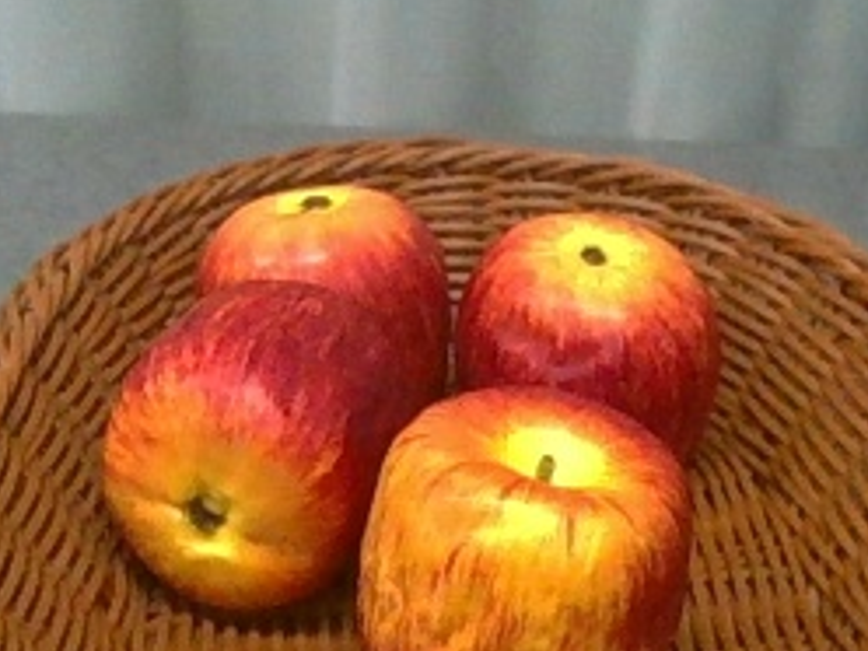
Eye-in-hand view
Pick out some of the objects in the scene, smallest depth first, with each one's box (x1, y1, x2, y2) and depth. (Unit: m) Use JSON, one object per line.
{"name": "red apple", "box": [102, 280, 424, 612], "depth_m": 0.296}
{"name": "red apple", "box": [455, 210, 721, 458], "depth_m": 0.341}
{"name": "red apple", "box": [200, 186, 452, 399], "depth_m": 0.355}

